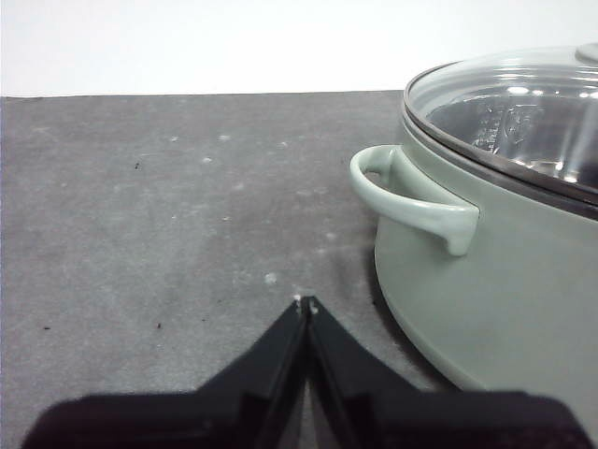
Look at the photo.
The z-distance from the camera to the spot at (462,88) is 295 mm.
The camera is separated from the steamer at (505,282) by 178 mm.
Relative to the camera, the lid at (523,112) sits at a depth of 317 mm.
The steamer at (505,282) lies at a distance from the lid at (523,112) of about 192 mm.
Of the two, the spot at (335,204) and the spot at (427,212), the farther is the spot at (335,204).
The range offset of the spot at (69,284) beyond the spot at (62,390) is 73 mm.
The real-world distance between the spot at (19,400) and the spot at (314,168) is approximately 340 mm.
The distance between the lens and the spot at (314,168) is 482 mm.
